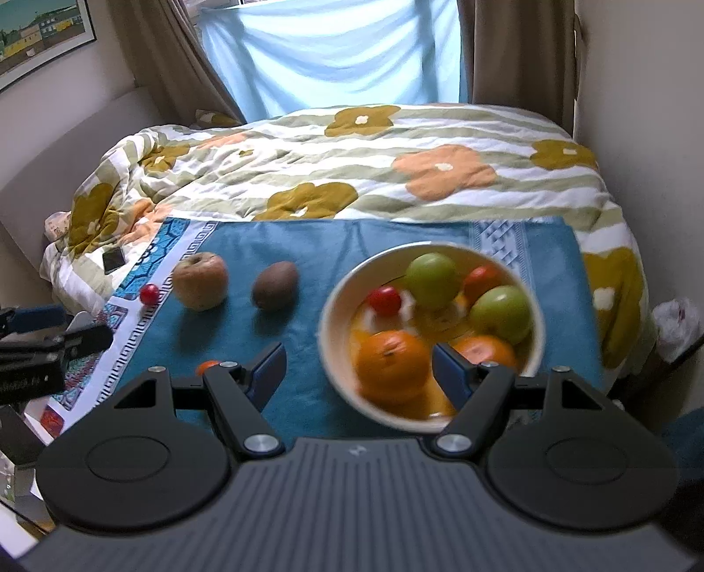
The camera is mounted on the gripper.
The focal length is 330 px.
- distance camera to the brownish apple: 33.4 cm.
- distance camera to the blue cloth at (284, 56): 134.5 cm.
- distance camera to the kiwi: 33.5 cm.
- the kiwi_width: 4.9 cm.
